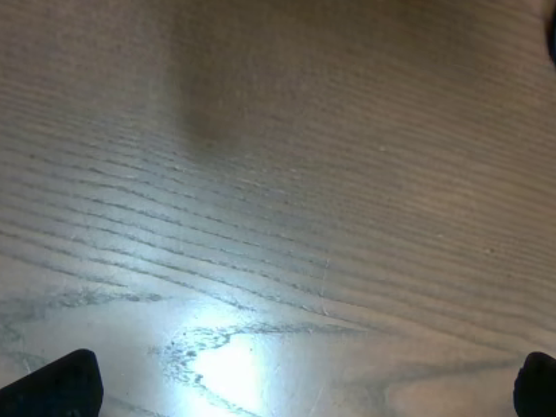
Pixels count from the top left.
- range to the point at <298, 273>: 228 mm
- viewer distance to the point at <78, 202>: 207 mm
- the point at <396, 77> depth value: 210 mm
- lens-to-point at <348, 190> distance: 220 mm
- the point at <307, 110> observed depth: 209 mm
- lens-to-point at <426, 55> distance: 209 mm
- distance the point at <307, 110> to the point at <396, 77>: 46 mm
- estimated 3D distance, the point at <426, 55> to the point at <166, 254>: 159 mm
